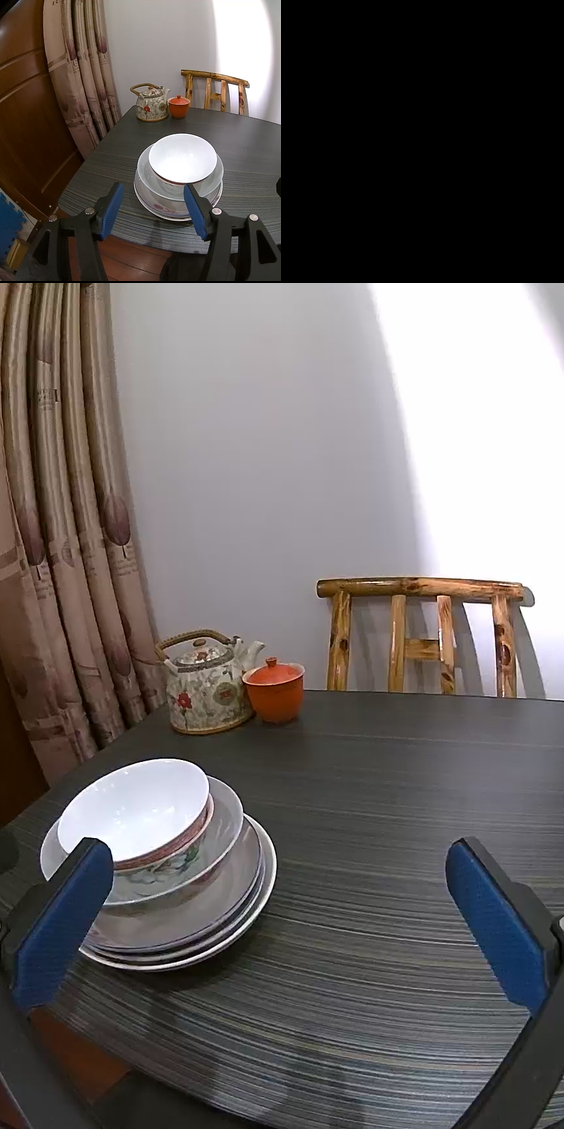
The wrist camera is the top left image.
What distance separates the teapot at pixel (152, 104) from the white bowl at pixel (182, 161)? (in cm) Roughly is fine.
Roughly 31 cm.
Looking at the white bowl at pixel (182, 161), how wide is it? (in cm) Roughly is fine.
Probably around 11 cm.
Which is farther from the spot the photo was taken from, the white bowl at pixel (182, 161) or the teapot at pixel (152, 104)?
That would be the teapot.
